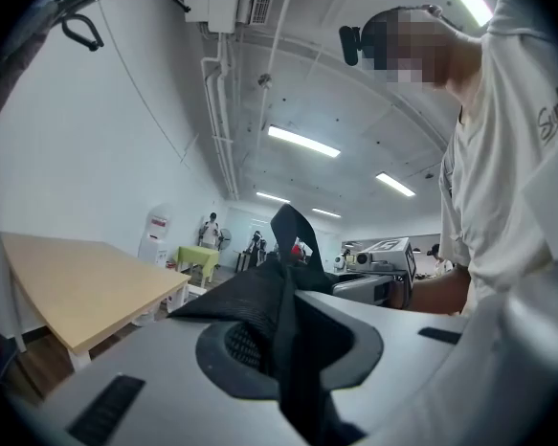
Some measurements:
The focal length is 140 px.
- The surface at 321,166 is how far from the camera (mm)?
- 3868 mm
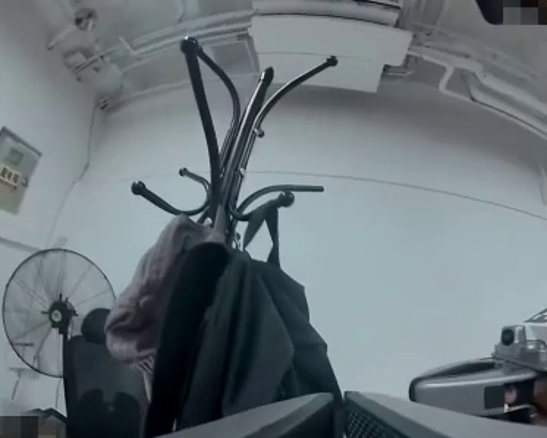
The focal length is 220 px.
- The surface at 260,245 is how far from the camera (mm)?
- 1347 mm
